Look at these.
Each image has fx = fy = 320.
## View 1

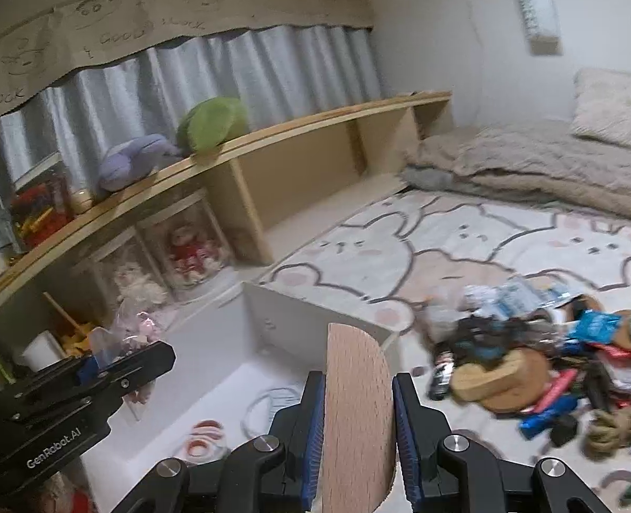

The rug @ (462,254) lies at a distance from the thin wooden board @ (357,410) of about 58.6 cm.
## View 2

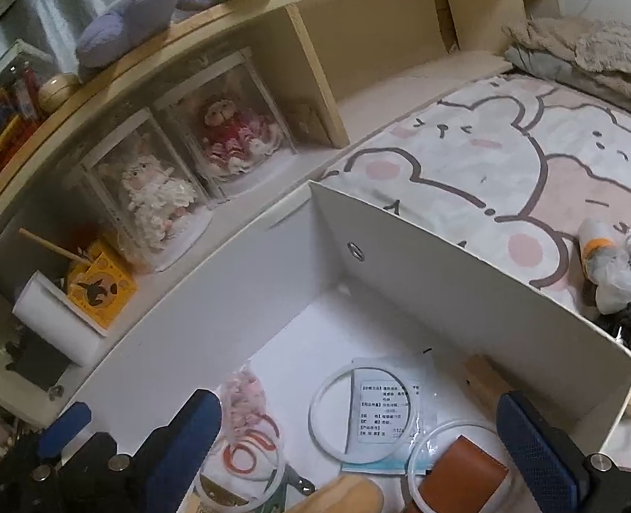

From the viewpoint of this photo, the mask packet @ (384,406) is 21.7 cm away.
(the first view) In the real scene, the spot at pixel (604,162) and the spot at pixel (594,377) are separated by 67.7 cm, point to point.
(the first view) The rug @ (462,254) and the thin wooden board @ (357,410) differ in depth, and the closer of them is the thin wooden board.
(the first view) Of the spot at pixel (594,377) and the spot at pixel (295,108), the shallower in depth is the spot at pixel (594,377).
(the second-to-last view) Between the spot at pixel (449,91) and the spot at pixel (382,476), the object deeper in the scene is the spot at pixel (449,91).
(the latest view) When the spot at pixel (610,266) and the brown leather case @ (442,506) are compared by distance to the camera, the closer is the brown leather case @ (442,506).
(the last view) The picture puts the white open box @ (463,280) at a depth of 17.5 cm.
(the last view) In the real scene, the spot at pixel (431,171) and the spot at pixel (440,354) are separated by 27.8 cm, point to point.
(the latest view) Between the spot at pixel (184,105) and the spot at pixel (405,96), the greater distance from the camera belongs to the spot at pixel (405,96).
